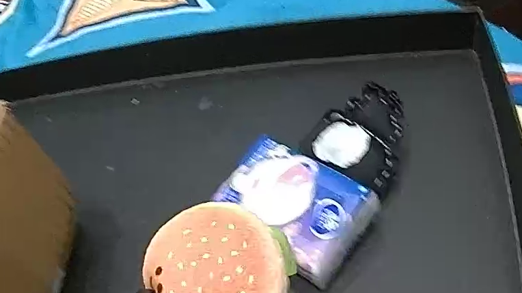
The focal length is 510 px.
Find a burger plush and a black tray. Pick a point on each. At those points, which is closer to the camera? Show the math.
Burger plush: pixel (216, 264), depth ≈ 13.5 cm
Black tray: pixel (143, 128), depth ≈ 35.4 cm
Depths: 13.5 < 35.4
Closer: burger plush
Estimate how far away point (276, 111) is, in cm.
32.8
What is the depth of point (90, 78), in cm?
39.7
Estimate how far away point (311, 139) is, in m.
0.28
